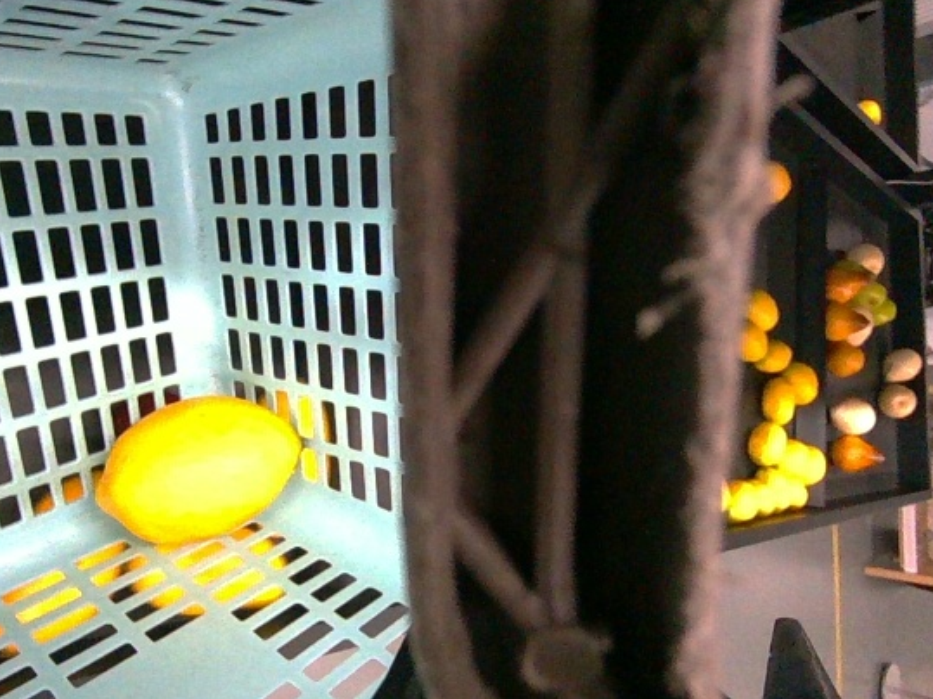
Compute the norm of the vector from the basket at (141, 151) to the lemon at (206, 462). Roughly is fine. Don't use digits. One hundred forty millimetres.
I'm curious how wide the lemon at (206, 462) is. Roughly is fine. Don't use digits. Seventy-nine millimetres.
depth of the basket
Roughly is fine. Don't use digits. Three hundred two millimetres.
